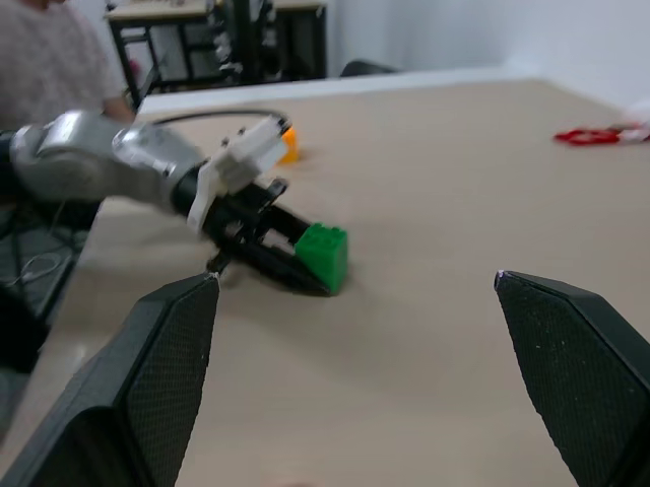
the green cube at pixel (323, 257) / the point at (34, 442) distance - 25 cm
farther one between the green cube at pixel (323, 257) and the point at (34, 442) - the green cube at pixel (323, 257)
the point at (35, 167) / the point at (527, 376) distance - 35 cm
